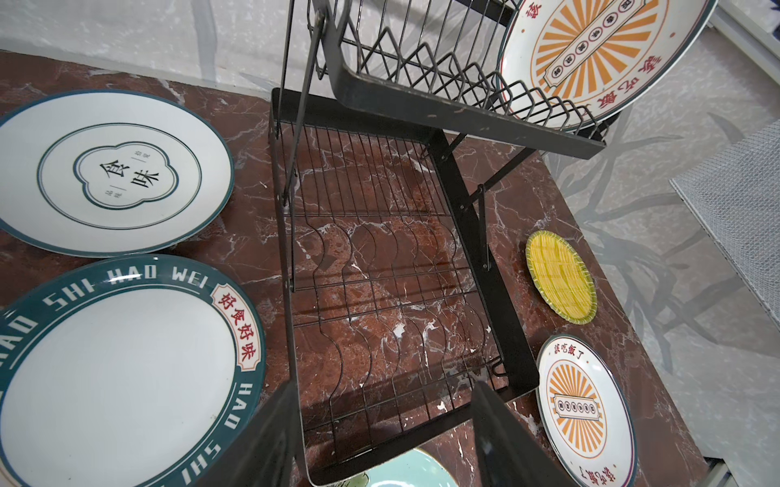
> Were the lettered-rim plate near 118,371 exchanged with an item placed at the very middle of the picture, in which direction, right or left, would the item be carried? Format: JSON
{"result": "left"}
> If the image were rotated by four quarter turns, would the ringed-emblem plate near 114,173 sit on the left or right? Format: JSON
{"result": "left"}
